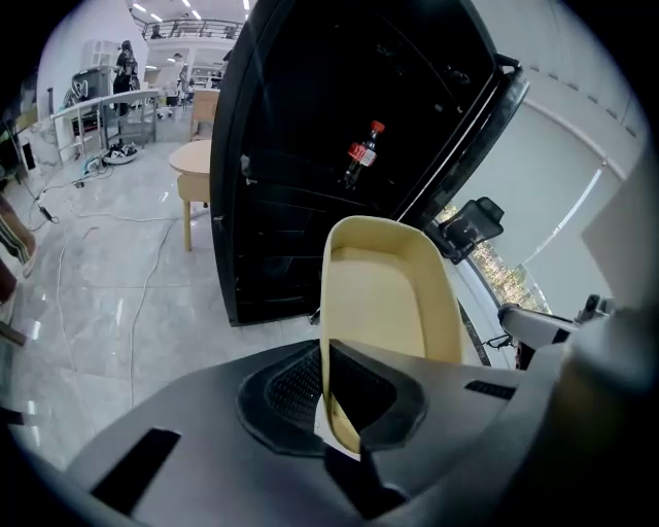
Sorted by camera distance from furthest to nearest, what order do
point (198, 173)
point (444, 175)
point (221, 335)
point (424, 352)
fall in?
1. point (221, 335)
2. point (198, 173)
3. point (444, 175)
4. point (424, 352)

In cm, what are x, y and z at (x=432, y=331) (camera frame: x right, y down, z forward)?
(10.0, 6.5, 12.6)

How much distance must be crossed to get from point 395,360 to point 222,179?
23.2 centimetres

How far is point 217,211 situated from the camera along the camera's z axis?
178 millimetres

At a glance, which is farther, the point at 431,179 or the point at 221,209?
the point at 431,179

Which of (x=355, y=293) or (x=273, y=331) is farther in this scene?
(x=273, y=331)

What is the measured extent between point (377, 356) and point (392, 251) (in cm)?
11.3

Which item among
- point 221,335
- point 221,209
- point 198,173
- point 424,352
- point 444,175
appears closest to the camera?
point 424,352

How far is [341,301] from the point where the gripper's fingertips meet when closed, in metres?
0.035

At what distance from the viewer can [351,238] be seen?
149 millimetres

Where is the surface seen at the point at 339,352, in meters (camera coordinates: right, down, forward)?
(0.006, 0.054, 0.087)

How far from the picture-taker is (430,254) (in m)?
0.139

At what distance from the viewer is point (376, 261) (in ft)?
0.511

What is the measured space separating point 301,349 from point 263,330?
2.040ft

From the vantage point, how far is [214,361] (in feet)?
1.453

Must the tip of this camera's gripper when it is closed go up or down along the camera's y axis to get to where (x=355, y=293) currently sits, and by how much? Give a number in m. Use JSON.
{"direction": "up", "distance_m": 0.025}

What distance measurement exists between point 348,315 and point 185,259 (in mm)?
870

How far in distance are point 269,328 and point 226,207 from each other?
577 millimetres

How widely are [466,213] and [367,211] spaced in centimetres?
168.1

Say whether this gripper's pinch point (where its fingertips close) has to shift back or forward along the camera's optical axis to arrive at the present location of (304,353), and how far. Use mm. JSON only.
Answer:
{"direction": "back", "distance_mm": 29}

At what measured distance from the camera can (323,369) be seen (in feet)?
0.301

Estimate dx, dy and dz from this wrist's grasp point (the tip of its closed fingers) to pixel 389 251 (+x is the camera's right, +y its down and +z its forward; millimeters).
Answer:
(56, -67, 49)

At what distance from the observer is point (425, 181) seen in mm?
254

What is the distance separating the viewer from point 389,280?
15.0 centimetres

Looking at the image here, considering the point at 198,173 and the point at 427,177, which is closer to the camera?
the point at 427,177

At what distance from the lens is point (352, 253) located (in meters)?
0.155

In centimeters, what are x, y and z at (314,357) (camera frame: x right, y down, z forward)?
(-0.9, 5.8, 8.7)
